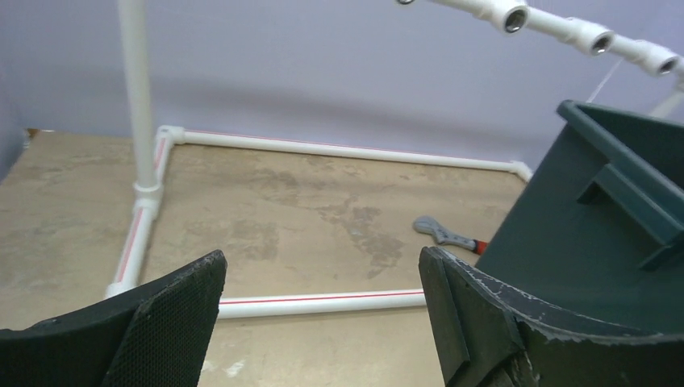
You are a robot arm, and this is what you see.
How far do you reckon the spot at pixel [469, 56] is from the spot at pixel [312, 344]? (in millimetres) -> 632 millimetres or so.
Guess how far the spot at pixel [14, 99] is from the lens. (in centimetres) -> About 57.6 centimetres from the camera.
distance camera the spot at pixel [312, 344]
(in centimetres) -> 44.7 centimetres.
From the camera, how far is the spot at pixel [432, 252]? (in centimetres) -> The spot at pixel [432, 252] sits about 13.5 centimetres away.
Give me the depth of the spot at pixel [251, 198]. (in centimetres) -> That's 61.8 centimetres.
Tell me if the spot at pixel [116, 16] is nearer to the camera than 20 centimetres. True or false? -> false
